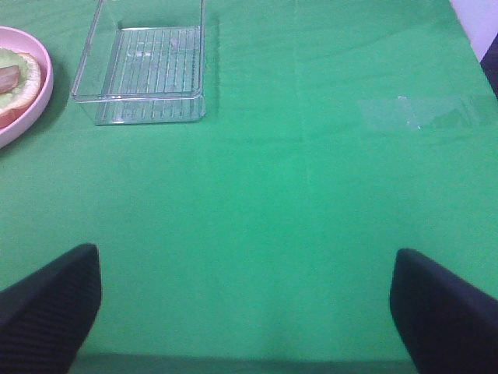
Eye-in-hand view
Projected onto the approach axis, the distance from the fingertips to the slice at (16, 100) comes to 32.7 cm.
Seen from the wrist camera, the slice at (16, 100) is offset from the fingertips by 24.4 cm to the left.
